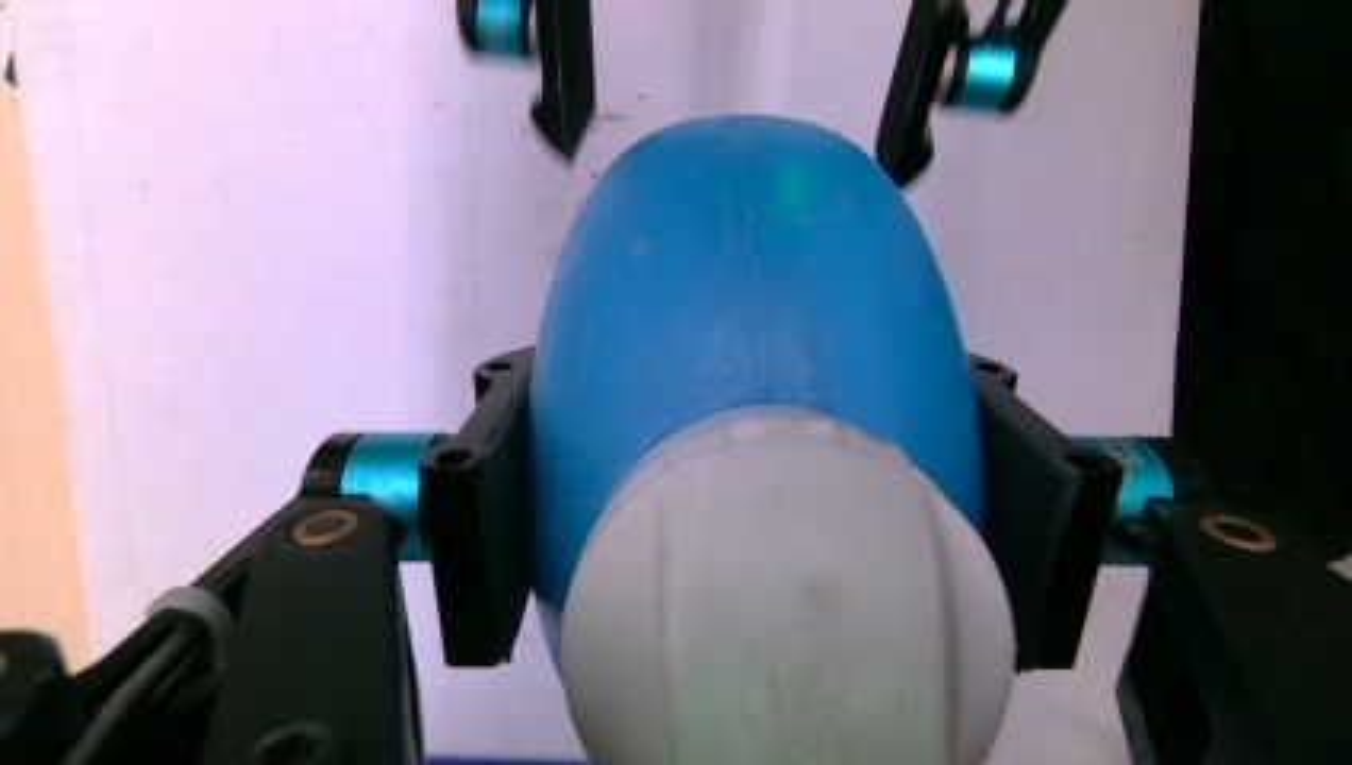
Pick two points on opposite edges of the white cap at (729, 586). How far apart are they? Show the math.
Real size ≈ 3.9 cm
Endpoints: (572, 586), (1002, 586)
Size in pixels = 1002 − 572 = 430 px
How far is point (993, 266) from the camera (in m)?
0.291
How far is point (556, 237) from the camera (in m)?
0.300
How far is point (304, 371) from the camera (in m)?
0.314
